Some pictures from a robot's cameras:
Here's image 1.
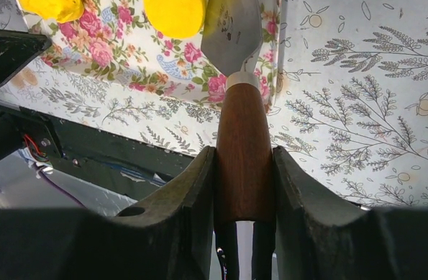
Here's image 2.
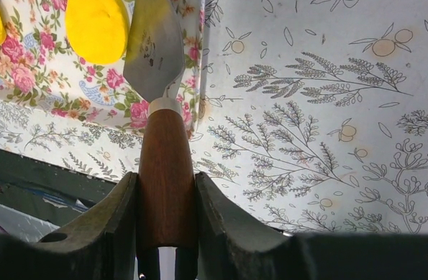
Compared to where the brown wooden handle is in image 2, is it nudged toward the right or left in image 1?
Right

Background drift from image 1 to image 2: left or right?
Left

